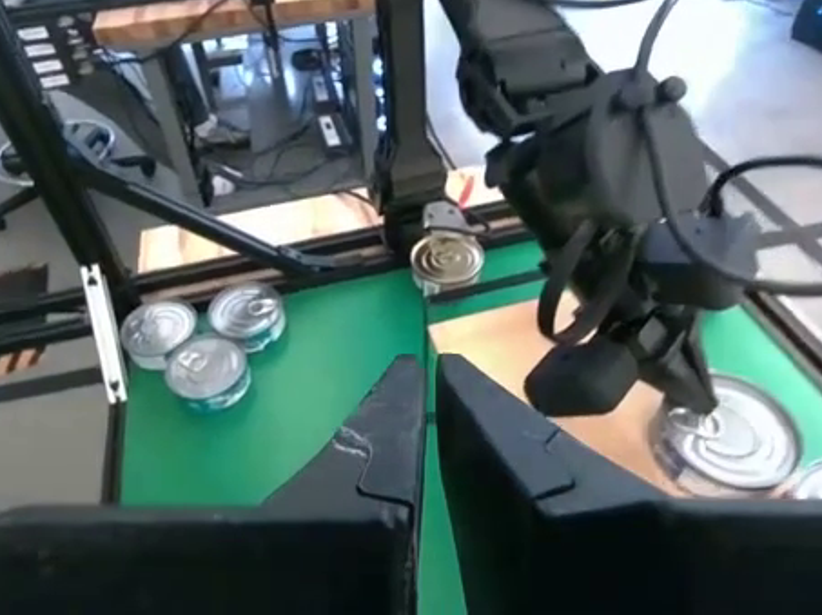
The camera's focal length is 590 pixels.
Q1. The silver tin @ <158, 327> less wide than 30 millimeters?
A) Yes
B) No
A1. B

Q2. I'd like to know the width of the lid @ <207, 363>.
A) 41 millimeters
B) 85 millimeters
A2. B

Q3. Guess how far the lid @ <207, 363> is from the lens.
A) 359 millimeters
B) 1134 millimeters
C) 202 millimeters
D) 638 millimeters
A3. D

